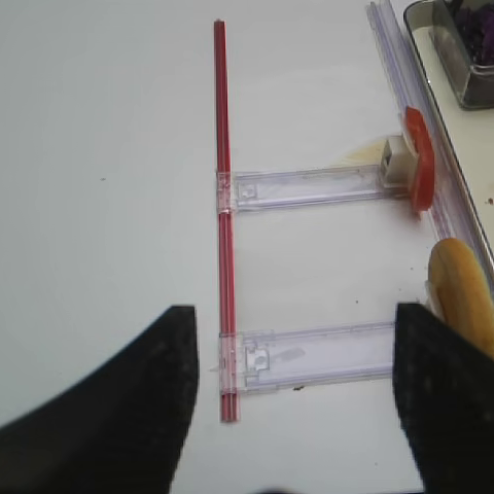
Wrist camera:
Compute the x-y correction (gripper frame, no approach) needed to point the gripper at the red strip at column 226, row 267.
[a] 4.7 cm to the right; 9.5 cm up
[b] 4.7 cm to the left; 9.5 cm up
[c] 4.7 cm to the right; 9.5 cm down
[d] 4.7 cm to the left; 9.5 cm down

d

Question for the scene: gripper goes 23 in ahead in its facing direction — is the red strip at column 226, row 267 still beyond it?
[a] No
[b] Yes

a

